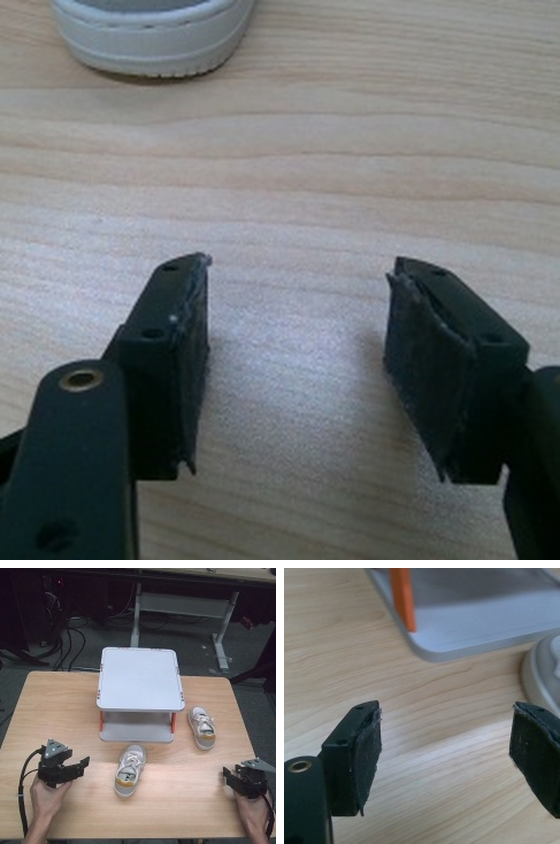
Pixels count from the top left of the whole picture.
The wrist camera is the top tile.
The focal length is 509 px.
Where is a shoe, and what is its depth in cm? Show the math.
Pixel: (153, 36)
Endpoints: (64, 39), (241, 39)
Apparent size = 241 - 64 = 177 px
True size ~ 5.2 cm
Depth = focal length * true size / apparent size = 509 * 5.2 / 177 = 15.0 cm
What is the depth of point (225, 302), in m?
0.116
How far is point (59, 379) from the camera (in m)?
0.065
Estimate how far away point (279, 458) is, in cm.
10.0
